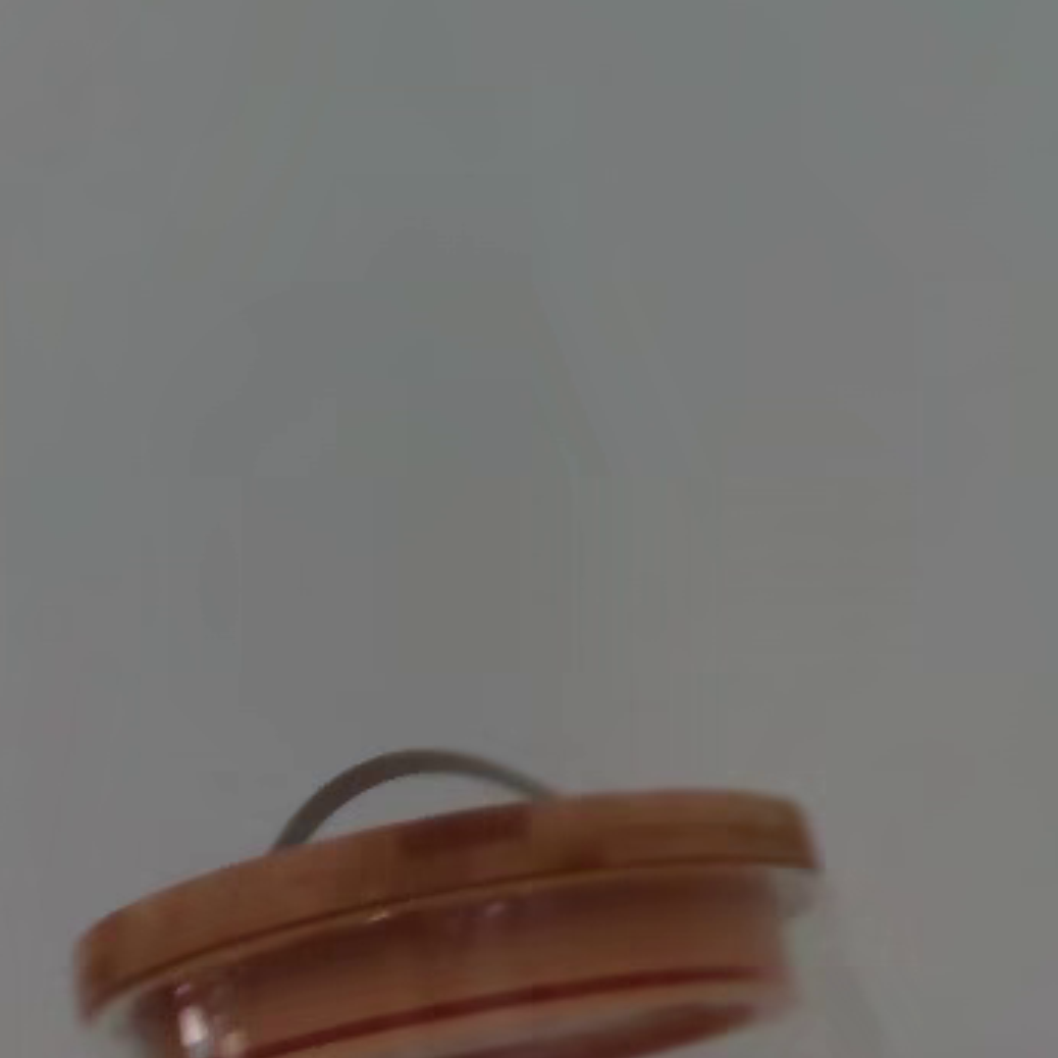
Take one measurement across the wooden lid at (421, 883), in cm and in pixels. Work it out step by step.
Physical size ≈ 13.9 cm
Edge pixels: (79, 952), (795, 808)
Size in the image = √((795 - 79)² + (952 - 808)²) = 730 px
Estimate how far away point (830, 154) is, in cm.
38.0
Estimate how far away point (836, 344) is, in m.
0.38
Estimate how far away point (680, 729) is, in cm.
38.4
